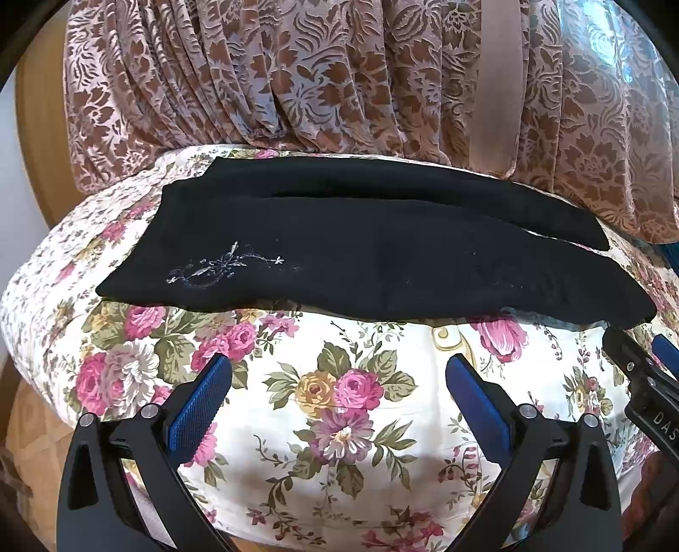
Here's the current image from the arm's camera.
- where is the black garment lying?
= It is lying on the floral-print cover.
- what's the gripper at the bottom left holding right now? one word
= Nothing
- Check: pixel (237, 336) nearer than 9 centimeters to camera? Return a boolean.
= false
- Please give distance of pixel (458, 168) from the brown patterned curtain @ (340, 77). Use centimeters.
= 31.2
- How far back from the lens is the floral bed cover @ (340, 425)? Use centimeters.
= 15.6
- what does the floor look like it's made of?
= The floor looks like wood.
